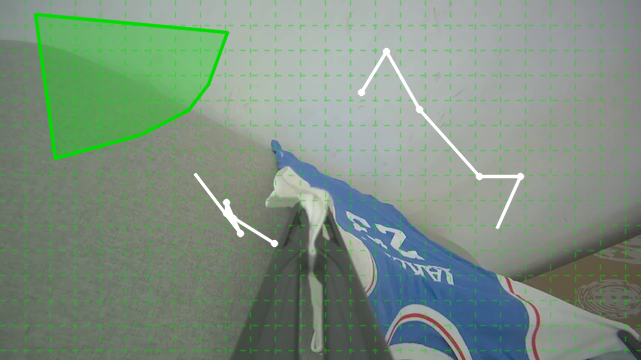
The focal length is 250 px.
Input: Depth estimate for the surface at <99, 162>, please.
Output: Maybe 24.5 cm.
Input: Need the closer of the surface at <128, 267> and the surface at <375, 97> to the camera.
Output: The surface at <128, 267>, by the look of it.
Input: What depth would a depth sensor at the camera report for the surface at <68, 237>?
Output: Estimated at 19.2 cm.
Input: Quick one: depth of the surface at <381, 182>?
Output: Approximately 66.6 cm.
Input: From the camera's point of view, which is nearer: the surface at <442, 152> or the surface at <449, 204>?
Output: Looks like the surface at <442, 152>.
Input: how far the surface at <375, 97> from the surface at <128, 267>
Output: It's about 46.8 cm.
